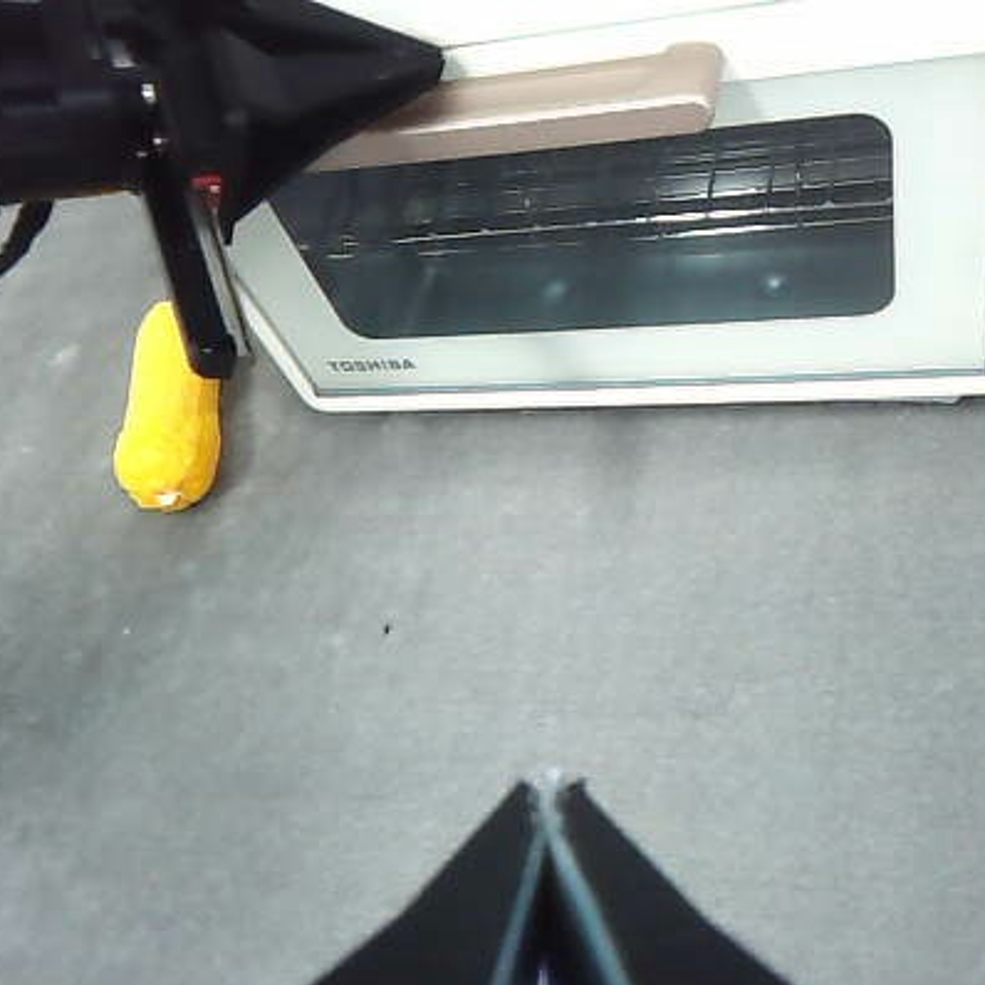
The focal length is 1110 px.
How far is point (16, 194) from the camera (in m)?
0.300
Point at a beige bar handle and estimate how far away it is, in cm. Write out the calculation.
Position in the image: (662, 92)
Edges: (365, 129), (719, 84)
Span in the image = √((719 - 365)² + (129 - 84)²) = 357 px
True span ≈ 10.7 cm
Depth = focal length · true span / span in the image = 1110 · 10.7 / 357 = 33.3 cm
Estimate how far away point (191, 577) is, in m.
0.519
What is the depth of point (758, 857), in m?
0.391
